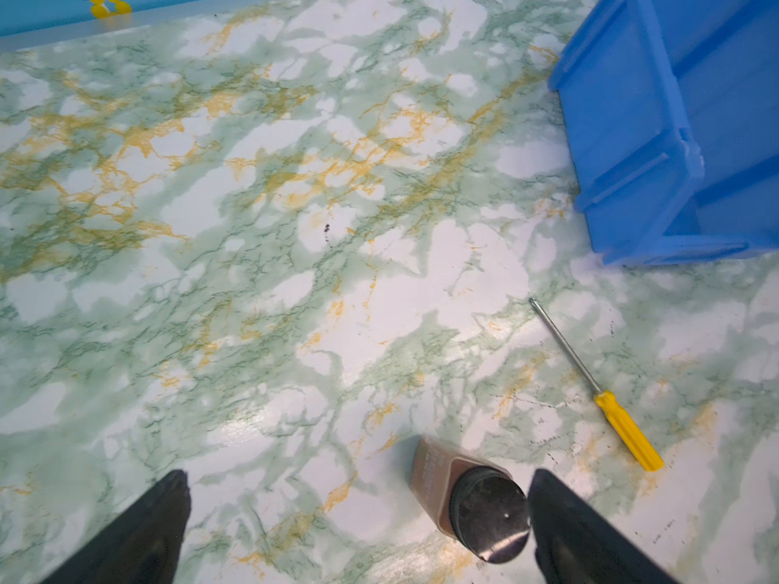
- In the direction the gripper is pointing, how far off is the black lid near (472, 494)?
- 6.5 cm
- Looking at the image, how far left or right of the fingertips is the black lid near (472, 494)?
- right by 7.0 cm
- what move, relative to the hand itself, reaches the blue bin near (676, 124)
- right by 24.3 cm / up by 7.7 cm / forward by 21.8 cm
